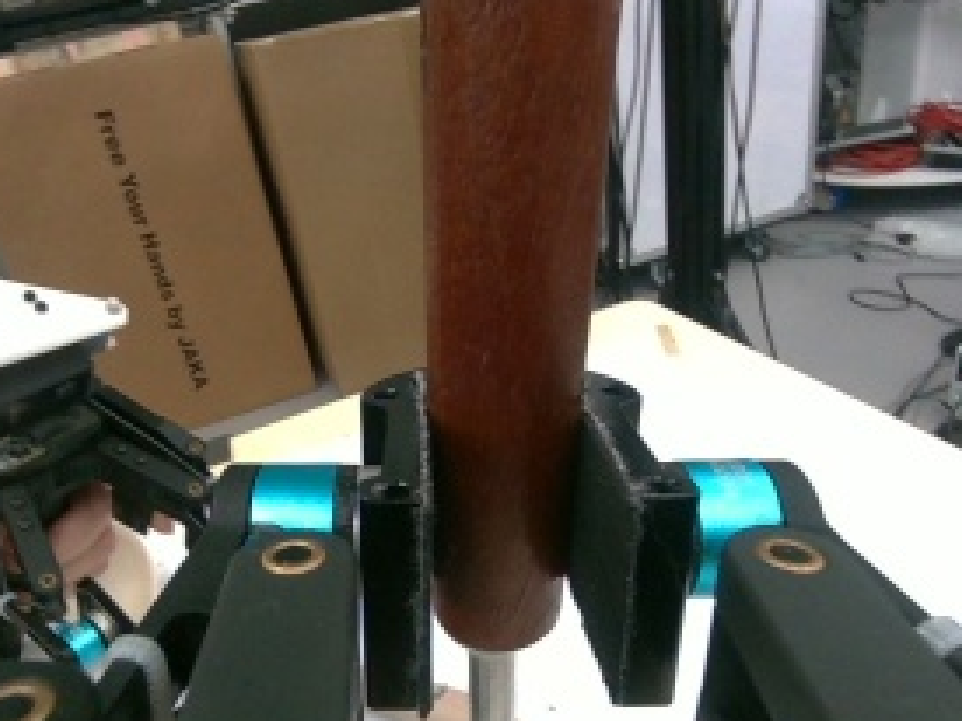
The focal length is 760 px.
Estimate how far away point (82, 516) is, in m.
0.328
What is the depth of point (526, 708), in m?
0.362
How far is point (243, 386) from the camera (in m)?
2.092
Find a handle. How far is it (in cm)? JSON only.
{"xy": [512, 302], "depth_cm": 8.3}
